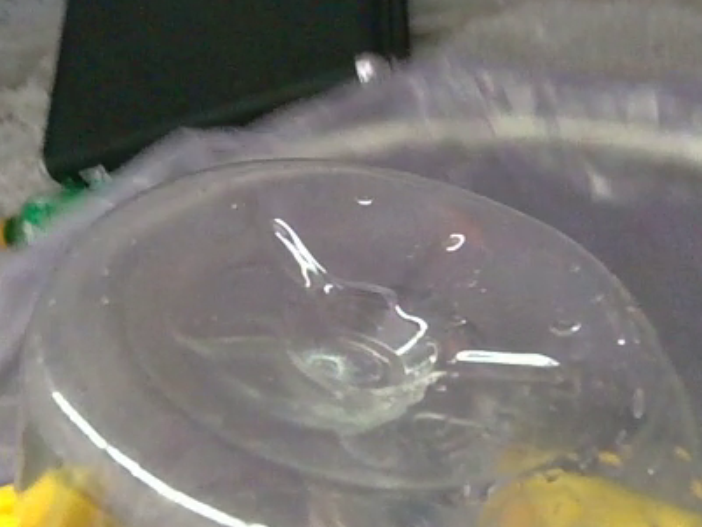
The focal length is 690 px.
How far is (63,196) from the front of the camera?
51.4 cm

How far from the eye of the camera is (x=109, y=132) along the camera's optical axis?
49.1cm

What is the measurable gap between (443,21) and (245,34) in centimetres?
13.5

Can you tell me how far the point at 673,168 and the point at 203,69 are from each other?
1.346 feet

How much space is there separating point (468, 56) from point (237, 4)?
0.163 m

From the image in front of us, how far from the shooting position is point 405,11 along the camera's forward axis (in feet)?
1.517

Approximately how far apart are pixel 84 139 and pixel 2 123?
0.237 metres

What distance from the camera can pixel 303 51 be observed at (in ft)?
1.409

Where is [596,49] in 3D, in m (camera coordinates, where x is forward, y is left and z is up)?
(0.416, -0.144, 0.127)

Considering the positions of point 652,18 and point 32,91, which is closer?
point 652,18

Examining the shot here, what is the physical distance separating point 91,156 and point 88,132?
0.068ft

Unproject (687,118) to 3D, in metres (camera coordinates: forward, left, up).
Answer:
(0.102, -0.048, 0.021)

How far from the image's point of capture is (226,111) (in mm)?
447

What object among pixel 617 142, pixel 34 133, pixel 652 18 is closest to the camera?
pixel 617 142

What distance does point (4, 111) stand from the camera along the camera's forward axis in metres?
0.676

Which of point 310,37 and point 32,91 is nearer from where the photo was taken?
point 310,37

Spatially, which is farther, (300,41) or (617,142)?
(300,41)

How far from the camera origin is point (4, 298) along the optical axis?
0.147 m

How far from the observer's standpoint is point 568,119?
109 mm

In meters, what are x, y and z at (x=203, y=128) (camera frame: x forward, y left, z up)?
(0.457, 0.101, 0.092)

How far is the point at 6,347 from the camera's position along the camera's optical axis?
153 millimetres

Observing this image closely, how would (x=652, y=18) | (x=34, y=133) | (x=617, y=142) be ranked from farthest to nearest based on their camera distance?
(x=34, y=133), (x=652, y=18), (x=617, y=142)

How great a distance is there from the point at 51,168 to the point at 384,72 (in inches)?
11.00
